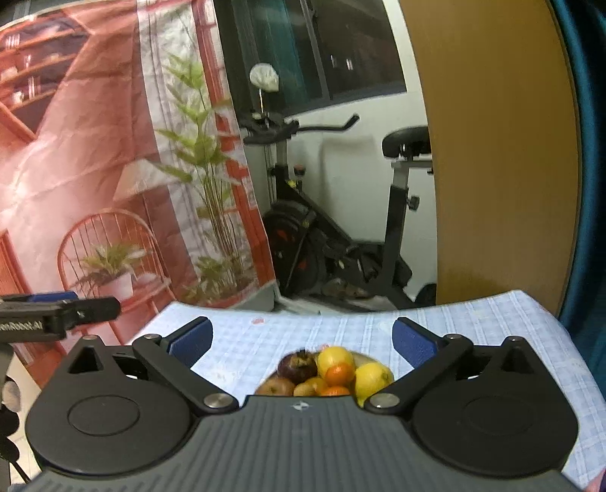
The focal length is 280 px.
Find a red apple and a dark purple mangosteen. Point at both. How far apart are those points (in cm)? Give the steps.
Red apple: pixel (277, 386), depth ~ 32.6 cm
Dark purple mangosteen: pixel (297, 365), depth ~ 35.8 cm
Gap in the image plane ~ 3.0 cm
Depth gap = 35.8 - 32.6 = 3.2 cm
Distance = sqrt(gap in the image plane**2 + depth gap**2) = sqrt(3.0**2 + 3.2**2) = 4.4 cm
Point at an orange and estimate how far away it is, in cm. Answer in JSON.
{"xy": [340, 374], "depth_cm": 31.6}
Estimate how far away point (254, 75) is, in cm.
139.5
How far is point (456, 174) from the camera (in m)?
0.461
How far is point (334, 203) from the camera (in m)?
1.431
